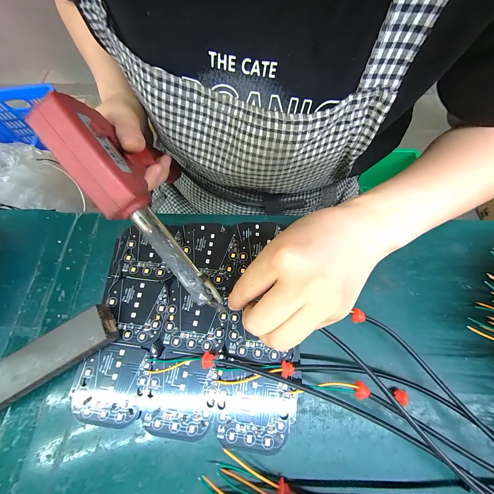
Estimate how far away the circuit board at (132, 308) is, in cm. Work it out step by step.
Opposite edges: (136, 279), (136, 345)
True size ≈ 5.6 cm
Size in the image = 345 − 279 = 66 px
Focal length ≈ 220 px
Depth = focal length × true size / size in the image = 220 × 5.6 / 66 = 18.7 cm
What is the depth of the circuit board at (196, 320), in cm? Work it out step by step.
Opposite edges: (176, 279), (176, 352)
True size ≈ 6.1 cm
Size in the image = 352 − 279 = 73 px
Depth = focal length × true size / size in the image = 220 × 6.1 / 73 = 18.4 cm
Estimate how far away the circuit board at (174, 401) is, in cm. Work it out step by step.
Opposite edges: (191, 360), (191, 441)
True size ≈ 6.1 cm
Size in the image = 441 − 360 = 81 px
Depth = focal length × true size / size in the image = 220 × 6.1 / 81 = 16.6 cm
